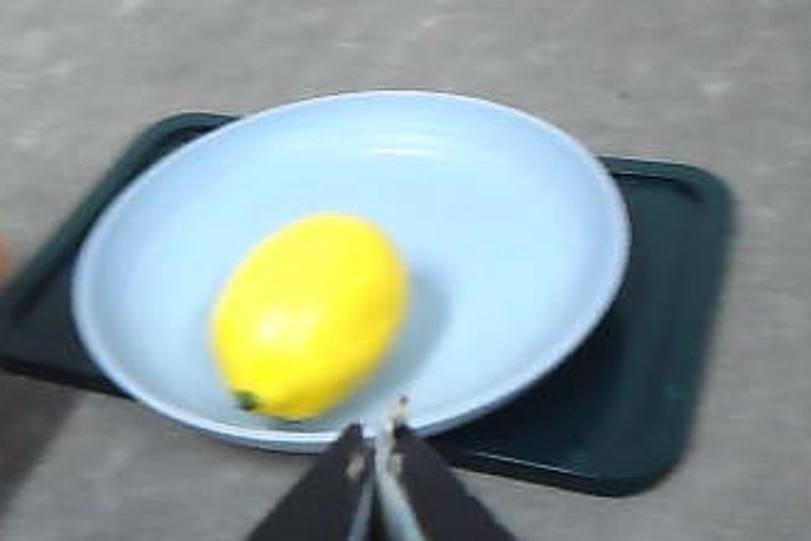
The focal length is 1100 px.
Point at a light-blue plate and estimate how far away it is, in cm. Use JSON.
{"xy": [508, 219], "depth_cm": 42.8}
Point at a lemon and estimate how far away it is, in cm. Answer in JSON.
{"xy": [312, 309], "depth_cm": 34.4}
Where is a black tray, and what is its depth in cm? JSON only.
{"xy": [599, 427], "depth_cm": 35.5}
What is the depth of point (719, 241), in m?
0.414
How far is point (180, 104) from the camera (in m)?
0.548
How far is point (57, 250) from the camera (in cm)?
46.0
